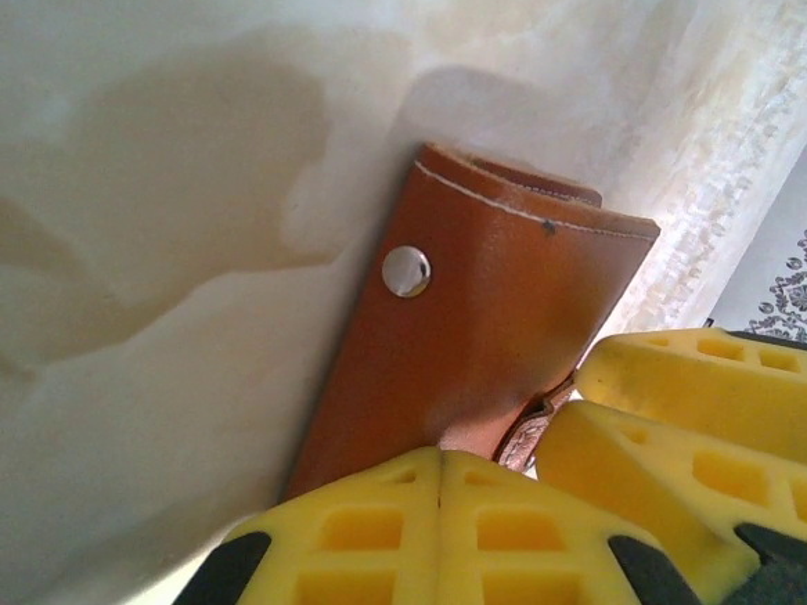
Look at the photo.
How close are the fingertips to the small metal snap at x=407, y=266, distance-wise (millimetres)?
Approximately 42 millimetres
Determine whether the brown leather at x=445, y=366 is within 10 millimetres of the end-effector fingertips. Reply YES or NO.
NO
